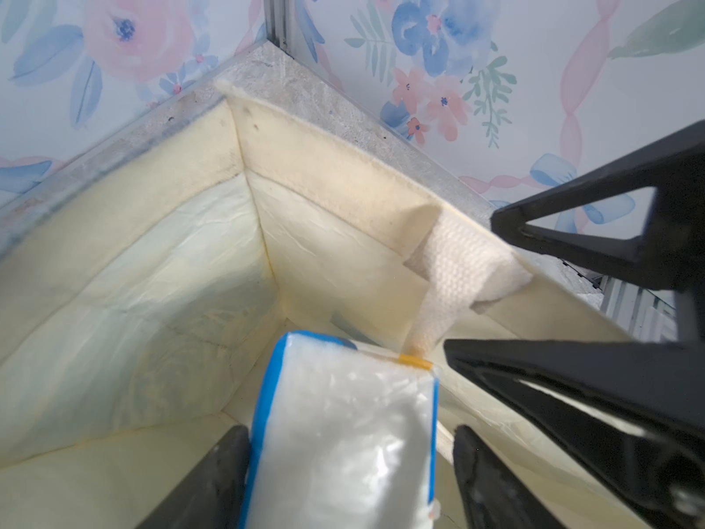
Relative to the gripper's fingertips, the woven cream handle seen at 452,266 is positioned 3.6 centimeters to the right, 4.1 centimeters up and 3.3 centimeters forward.
